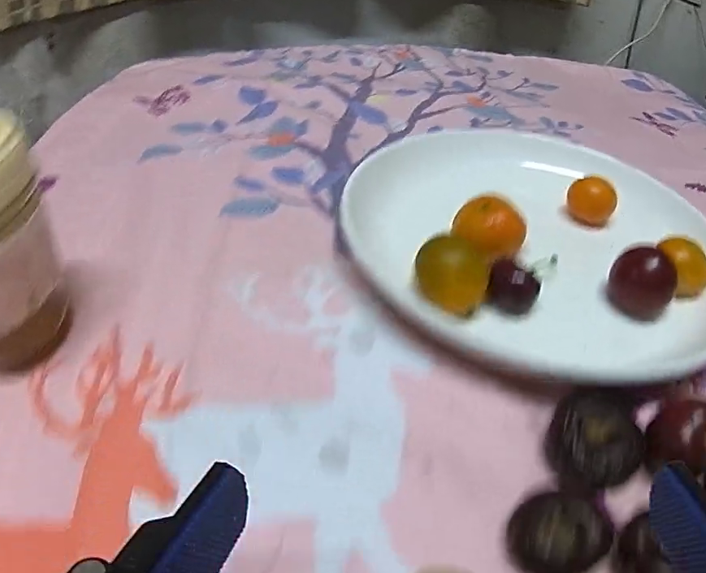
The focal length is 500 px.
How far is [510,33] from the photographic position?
1.087 meters

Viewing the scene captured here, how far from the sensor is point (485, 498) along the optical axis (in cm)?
18.0

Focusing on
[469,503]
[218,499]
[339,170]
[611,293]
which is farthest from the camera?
[339,170]

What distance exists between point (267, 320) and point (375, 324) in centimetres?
5.7

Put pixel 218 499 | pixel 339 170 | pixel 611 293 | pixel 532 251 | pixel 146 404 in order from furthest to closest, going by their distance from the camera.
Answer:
pixel 339 170 → pixel 532 251 → pixel 611 293 → pixel 146 404 → pixel 218 499

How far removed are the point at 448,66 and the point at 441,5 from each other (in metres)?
0.562

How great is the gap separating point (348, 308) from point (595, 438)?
5.55 inches

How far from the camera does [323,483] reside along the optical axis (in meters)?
0.188

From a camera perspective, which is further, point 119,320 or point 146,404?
point 119,320

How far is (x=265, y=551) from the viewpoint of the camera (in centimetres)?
16.4

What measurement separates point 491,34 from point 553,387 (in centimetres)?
112.3

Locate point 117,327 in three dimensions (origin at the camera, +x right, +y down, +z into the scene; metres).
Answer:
(-0.130, 0.019, 0.252)

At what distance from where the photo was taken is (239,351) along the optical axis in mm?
241

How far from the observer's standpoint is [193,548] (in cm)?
8.5

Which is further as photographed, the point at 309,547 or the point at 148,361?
the point at 148,361

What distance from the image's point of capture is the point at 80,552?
0.517ft

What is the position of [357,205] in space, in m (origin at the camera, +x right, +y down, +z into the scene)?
(0.002, -0.048, 0.293)

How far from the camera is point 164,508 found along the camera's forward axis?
6.91 inches

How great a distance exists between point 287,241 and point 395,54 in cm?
45.9

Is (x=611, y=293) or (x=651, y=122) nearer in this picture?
(x=611, y=293)

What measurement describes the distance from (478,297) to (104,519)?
20.2 cm

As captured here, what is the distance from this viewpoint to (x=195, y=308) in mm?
264

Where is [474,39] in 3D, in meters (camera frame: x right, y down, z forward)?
(0.272, -0.615, 1.099)
